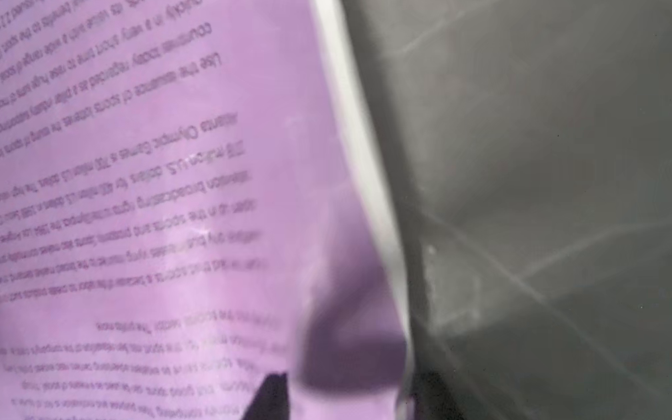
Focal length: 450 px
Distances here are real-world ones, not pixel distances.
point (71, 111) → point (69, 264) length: 1.8 inches
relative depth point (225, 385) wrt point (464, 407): 1.0 inches
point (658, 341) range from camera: 3.2 inches
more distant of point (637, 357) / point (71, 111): point (71, 111)
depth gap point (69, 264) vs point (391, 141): 1.9 inches
